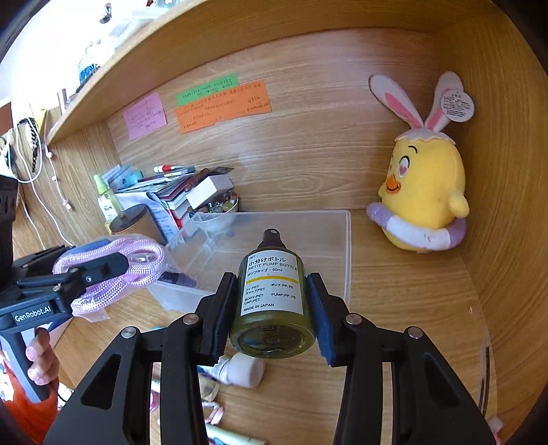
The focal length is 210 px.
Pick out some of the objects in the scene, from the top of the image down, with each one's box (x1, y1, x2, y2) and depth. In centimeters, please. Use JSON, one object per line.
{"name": "yellow plush toy", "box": [367, 72, 474, 252], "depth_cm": 20.8}
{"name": "green sticky note", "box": [176, 73, 239, 106], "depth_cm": 31.6}
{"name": "orange sticky note", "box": [176, 80, 272, 133], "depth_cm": 33.4}
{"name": "pink sticky note", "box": [123, 92, 167, 140], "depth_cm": 39.2}
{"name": "clear bottle green cap", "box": [94, 174, 109, 194], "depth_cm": 33.4}
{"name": "white small box", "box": [186, 175, 234, 210], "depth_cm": 38.2}
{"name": "white bowl", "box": [192, 197, 239, 237], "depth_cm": 36.6}
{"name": "clear plastic bin", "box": [149, 211, 351, 312], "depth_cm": 39.3}

